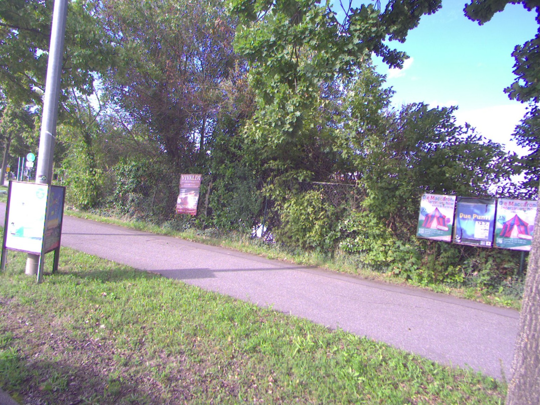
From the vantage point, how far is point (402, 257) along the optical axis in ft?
22.1

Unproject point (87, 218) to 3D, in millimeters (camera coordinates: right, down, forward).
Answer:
(-6470, 555, 11528)

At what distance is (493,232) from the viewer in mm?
6215

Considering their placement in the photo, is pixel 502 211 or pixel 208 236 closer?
pixel 502 211

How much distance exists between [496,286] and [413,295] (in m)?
1.63

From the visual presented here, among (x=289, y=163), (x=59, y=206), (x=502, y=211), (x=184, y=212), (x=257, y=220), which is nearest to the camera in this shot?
(x=59, y=206)

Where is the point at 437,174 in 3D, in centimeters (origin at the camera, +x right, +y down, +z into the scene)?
(344, -55, 704)

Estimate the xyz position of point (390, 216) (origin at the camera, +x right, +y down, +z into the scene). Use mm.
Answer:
(2468, 286, 6965)

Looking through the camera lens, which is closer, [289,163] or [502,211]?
[502,211]

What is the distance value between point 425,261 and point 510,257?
1.36m

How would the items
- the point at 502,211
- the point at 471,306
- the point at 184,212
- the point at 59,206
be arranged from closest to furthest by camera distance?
the point at 59,206 < the point at 471,306 < the point at 502,211 < the point at 184,212

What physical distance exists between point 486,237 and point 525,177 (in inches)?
56.9

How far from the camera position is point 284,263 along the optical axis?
7.44m

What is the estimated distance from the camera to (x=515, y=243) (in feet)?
20.0

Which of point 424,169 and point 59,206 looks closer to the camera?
point 59,206

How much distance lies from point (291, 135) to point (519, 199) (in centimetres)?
519

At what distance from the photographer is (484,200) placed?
6.30 m

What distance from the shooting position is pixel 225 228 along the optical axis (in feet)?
30.3

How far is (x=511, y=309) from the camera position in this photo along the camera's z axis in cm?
550

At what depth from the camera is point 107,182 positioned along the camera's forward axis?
11893mm

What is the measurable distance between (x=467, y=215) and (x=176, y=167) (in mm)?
8310

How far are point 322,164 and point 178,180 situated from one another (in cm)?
457

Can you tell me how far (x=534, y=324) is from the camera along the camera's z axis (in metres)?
4.90
